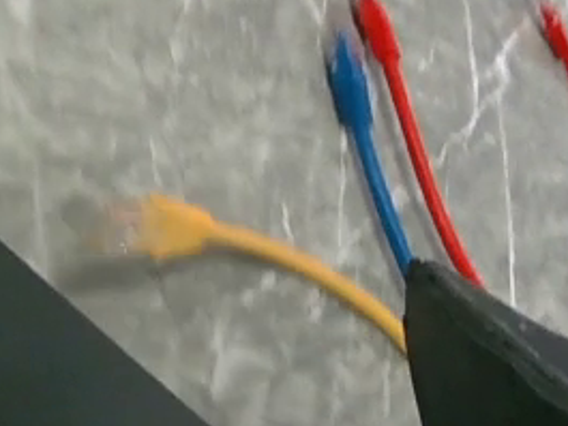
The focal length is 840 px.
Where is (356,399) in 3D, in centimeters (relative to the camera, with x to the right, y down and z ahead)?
(2.2, 5.7, 26.4)

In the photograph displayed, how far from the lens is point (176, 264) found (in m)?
0.228

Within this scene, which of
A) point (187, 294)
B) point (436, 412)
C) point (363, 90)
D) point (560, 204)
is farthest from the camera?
point (560, 204)

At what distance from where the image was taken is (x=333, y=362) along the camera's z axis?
0.859ft

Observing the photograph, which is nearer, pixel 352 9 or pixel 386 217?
pixel 386 217

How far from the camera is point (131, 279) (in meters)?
0.215

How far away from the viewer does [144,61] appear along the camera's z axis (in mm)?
242

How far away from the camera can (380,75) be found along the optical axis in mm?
334

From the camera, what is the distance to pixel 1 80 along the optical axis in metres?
0.204

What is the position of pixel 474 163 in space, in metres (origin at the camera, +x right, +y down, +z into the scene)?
(0.081, -0.021, 0.368)

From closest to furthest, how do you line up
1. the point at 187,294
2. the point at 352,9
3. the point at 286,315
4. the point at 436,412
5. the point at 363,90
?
the point at 436,412, the point at 187,294, the point at 286,315, the point at 363,90, the point at 352,9

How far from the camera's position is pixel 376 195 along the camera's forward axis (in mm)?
302

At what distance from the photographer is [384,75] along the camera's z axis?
0.326 metres

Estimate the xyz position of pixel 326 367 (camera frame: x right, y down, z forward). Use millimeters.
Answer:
(13, 47, 259)

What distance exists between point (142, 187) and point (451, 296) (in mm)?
120

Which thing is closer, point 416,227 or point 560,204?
point 416,227

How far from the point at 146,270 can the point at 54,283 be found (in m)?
0.029

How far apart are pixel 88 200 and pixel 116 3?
0.214ft

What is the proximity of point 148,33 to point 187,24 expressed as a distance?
18 millimetres

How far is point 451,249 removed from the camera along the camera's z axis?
0.317 meters

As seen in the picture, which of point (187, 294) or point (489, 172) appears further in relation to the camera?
point (489, 172)

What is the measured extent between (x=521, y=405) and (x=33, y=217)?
0.135 m

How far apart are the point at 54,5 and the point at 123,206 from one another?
0.059 meters
